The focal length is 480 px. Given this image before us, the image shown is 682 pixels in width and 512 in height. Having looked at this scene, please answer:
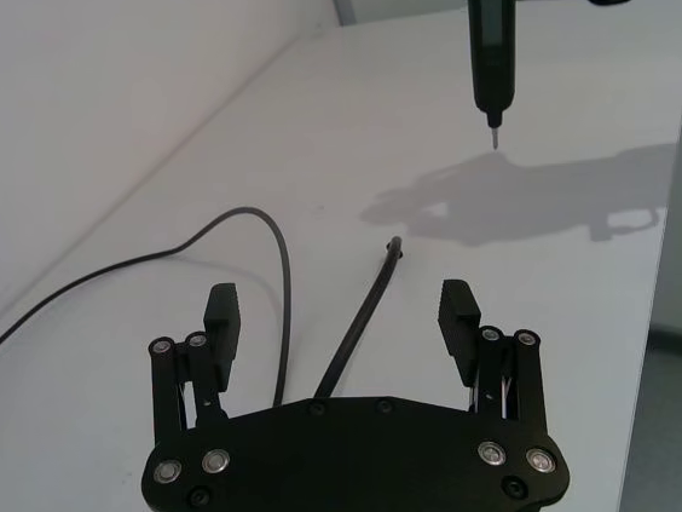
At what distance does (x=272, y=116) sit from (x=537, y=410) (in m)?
0.536

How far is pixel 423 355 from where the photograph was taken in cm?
27.8

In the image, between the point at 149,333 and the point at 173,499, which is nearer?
the point at 173,499

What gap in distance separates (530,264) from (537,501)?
0.753ft

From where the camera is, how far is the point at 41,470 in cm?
27.7

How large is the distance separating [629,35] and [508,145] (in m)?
0.224

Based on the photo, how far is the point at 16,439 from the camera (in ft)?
0.977

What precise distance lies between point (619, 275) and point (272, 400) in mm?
217

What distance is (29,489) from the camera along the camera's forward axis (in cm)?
26.9

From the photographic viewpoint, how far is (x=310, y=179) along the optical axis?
45.6cm

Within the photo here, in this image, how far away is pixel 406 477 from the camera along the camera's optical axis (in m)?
0.101

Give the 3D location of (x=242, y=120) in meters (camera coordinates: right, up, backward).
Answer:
(-0.130, 0.178, -0.617)

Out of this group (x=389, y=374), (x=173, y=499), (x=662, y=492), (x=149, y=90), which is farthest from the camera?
(x=662, y=492)

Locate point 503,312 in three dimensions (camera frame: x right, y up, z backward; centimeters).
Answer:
(9.6, -3.4, -28.5)

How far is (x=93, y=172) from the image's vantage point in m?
0.482

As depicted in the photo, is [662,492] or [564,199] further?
[662,492]

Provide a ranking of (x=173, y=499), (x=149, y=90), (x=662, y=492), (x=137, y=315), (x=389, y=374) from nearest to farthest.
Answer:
(x=173, y=499) → (x=389, y=374) → (x=137, y=315) → (x=149, y=90) → (x=662, y=492)

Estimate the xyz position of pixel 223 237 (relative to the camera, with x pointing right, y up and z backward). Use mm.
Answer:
(-105, 16, -421)

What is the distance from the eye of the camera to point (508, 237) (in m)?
0.330

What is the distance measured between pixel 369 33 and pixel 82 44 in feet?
1.435

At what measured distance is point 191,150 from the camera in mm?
582

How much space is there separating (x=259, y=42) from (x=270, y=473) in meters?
0.734

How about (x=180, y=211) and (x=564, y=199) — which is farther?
(x=180, y=211)
